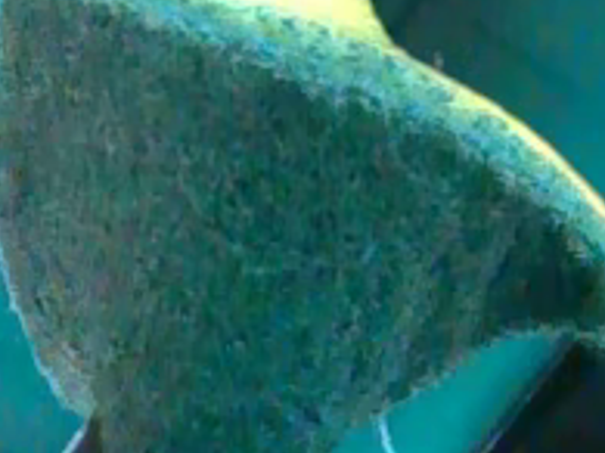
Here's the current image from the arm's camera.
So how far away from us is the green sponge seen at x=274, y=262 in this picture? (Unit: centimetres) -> 7.3 cm
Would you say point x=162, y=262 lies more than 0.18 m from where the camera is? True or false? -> false
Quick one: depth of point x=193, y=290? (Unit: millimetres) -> 75 mm
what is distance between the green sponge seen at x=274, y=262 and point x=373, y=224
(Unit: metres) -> 0.008 m
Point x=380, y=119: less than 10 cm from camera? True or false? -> true
